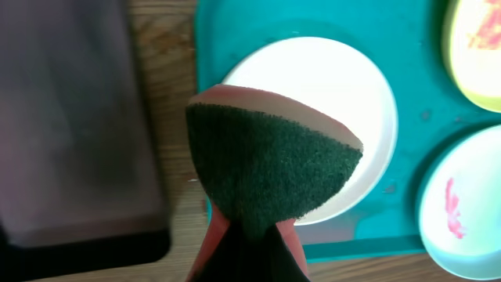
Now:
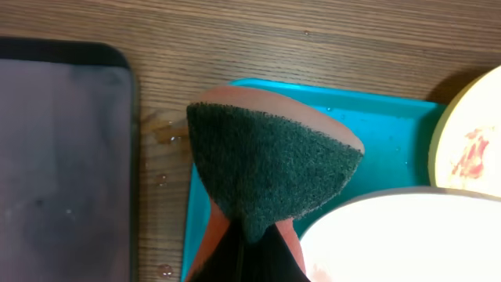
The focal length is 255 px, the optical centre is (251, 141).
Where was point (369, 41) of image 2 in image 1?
out of view
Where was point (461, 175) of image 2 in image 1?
[479, 47]
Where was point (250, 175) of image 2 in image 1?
on the gripper
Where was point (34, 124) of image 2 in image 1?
[27, 48]
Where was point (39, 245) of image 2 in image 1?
[70, 167]
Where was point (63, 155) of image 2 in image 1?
[66, 78]
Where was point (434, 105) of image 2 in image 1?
out of view
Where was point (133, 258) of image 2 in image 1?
[157, 169]
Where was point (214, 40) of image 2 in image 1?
out of view
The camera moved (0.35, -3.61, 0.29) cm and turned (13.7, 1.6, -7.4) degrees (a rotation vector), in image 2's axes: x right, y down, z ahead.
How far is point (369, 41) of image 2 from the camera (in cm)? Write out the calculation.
In image 1: out of view, so can't triangulate
Depth: about 25.5 cm
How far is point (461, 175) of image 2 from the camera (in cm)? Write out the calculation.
In image 1: (479, 47)
Lens distortion: small
With the camera's turn undone = (479, 47) rotated by (-13.7, -1.6, 7.4) degrees = (463, 140)
Parallax in y = 140 - 175 = -35 px
Pixels from centre = 140 - 141 = -1 px
Depth = (focal length * move down - pixels from centre * move ahead) / parallax = (255 * (-3.61) - (-1) * 0.29) / (-35) = (-920.55 - (-0.29)) / (-35) = -920.26 / (-35) = 26.3 cm
